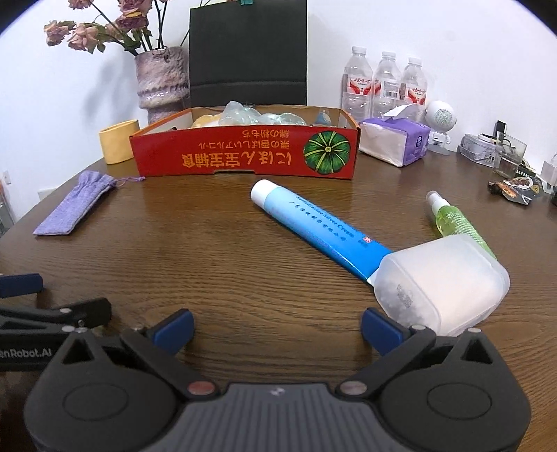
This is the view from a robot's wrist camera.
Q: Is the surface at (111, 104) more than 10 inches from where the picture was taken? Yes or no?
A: Yes.
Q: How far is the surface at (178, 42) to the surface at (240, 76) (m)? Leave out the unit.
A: 0.232
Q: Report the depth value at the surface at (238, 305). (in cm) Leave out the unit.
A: 16.4
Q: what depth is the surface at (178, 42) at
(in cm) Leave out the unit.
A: 44.4
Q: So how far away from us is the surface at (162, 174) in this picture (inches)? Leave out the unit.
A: 13.6
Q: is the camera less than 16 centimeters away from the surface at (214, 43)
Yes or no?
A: No.
